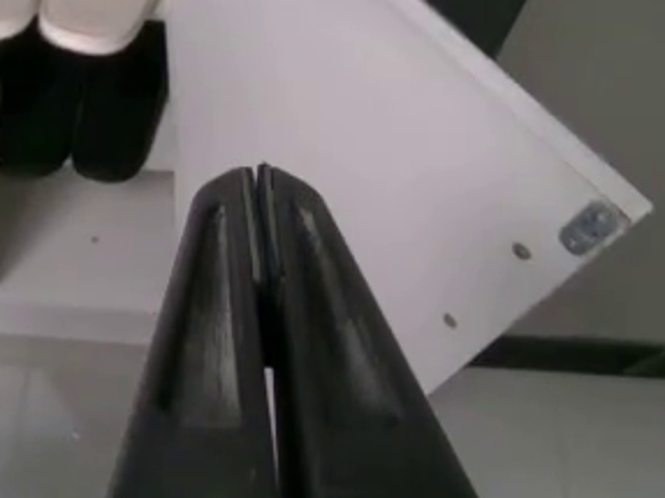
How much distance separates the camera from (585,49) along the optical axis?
49.7 cm

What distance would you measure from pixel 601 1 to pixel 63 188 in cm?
76.4

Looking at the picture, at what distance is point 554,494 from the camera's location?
1.14 meters

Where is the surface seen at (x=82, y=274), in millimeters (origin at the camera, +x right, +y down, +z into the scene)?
(-335, 34, 975)

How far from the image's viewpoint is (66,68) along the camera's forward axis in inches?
31.17

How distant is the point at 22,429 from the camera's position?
1.04 m

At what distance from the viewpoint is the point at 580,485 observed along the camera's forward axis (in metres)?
1.15

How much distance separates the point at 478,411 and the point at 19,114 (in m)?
0.77

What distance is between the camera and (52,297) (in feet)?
3.14

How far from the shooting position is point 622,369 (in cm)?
118.6

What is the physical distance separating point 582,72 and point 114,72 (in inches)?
19.29

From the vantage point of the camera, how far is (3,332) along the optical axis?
105.7 centimetres

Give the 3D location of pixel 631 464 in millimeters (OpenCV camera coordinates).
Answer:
(418, 307, 1171)

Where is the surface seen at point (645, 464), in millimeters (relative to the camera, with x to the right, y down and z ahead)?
(438, 307, 1174)

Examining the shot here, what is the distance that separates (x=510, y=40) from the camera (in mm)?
485

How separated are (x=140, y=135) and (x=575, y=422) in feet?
2.54
